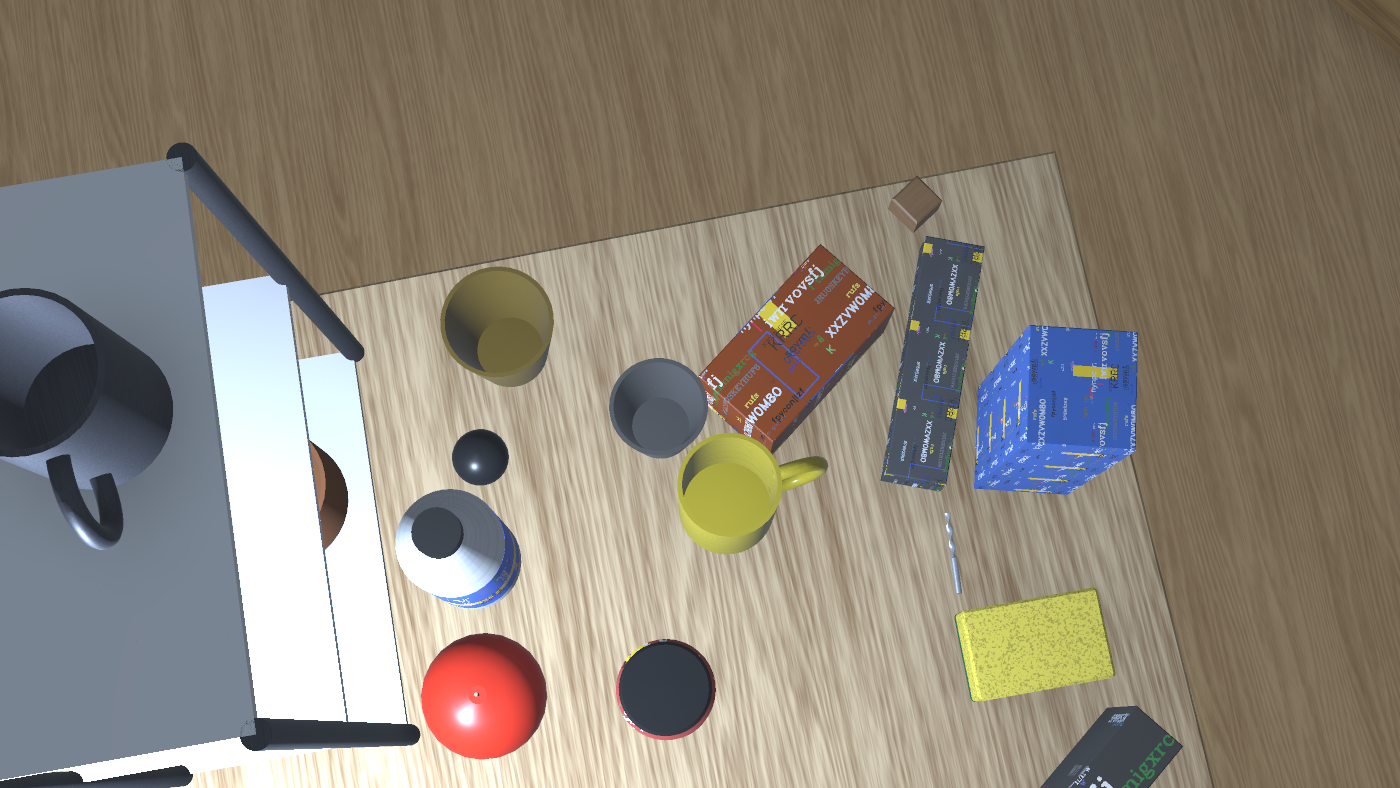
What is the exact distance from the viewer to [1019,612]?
3.996 ft

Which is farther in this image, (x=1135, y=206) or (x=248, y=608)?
(x=1135, y=206)

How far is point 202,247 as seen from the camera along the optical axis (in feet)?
6.715

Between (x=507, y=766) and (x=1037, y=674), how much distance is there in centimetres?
36.7

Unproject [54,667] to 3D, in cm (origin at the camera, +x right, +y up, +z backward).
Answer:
(-29.1, -12.3, -80.7)

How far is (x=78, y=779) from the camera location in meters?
1.003

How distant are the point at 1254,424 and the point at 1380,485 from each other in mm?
153

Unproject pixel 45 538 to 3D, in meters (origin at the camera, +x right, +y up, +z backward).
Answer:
(-0.299, -0.066, -0.818)

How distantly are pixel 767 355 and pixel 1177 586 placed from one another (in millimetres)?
939

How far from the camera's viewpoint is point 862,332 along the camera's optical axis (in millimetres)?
1212

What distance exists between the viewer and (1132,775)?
3.768 ft

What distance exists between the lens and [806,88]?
2.085 m

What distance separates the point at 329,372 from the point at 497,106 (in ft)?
2.836

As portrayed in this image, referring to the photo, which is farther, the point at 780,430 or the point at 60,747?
the point at 780,430

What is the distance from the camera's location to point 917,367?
4.096 ft

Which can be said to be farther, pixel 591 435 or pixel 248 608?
pixel 591 435

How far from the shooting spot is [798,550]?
126.1cm
